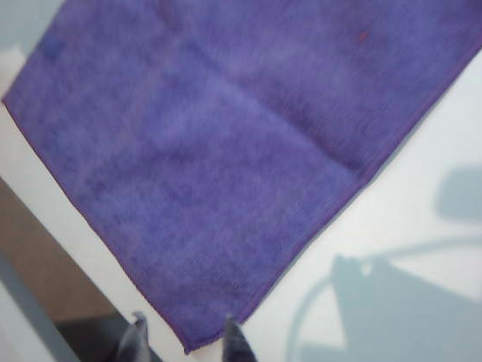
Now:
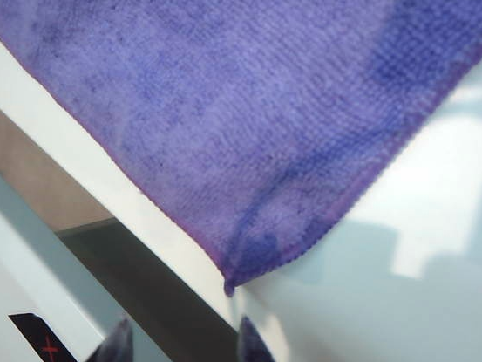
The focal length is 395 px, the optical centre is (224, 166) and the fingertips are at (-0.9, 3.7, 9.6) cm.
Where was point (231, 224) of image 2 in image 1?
[192, 313]
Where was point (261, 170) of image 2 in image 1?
[212, 280]
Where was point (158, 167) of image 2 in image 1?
[152, 274]
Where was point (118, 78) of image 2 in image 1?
[137, 219]
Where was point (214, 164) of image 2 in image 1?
[188, 274]
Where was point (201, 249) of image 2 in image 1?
[170, 329]
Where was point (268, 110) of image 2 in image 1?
[219, 248]
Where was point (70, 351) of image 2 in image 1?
out of view
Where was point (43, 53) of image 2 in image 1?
[89, 196]
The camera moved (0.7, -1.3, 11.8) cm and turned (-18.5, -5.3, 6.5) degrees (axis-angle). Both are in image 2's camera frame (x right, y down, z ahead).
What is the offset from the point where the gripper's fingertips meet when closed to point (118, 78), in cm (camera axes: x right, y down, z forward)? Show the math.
Same point in image 1: (137, 219)
Lens distortion: small
Without the rotation = (137, 219) rotated by (18.5, 5.3, -6.5) degrees = (174, 98)
Shift in x = 174 - 118 = 56 px
Pixels from centre = 174 - 224 = -50 px
Depth = (focal length × move right - pixels from centre × move ahead) / shift = (395 × 0.7 - (-50) × 11.8) / 56 = (276.5 - (-590)) / 56 = 866.5 / 56 = 15.5 cm
Right of the camera = (x - centre x) × depth / focal length = (118 - 224) × 15.5 / 395 = -4.2 cm
Down from the camera = (y - centre y) × depth / focal length = (78 - 166) × 15.5 / 395 = -3.5 cm
From the fingertips = (right, down, depth) - fingertips = (-4.2, -3.5, 15.5) - (-0.9, 3.7, 9.6) = (-3.3, -7.2, 5.9) cm
Between the fingers? no
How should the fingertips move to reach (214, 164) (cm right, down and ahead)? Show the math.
Same point in image 1: (188, 274)
Lens distortion: small
Without the rotation = (188, 274) rotated by (18.5, 5.3, -6.5) degrees = (230, 145)
Shift in y = 145 - 164 = -19 px
Pixels from centre = 145 - 166 = -21 px
Depth = (focal length × move down - pixels from centre × move ahead) / shift = (395 × (-1.3) - (-21) × 11.8) / (-19) = (-513.5 - (-247.8)) / (-19) = -265.7 / (-19) = 14.0 cm
Right of the camera = (x - centre x) × depth / focal length = (214 - 224) × 14.0 / 395 = -0.4 cm
Down from the camera = (y - centre y) × depth / focal length = (164 - 166) × 14.0 / 395 = -0.1 cm
From the fingertips = (right, down, depth) - fingertips = (-0.4, -0.1, 14.0) - (-0.9, 3.7, 9.6) = (0.5, -3.8, 4.4) cm
Between the fingers? no
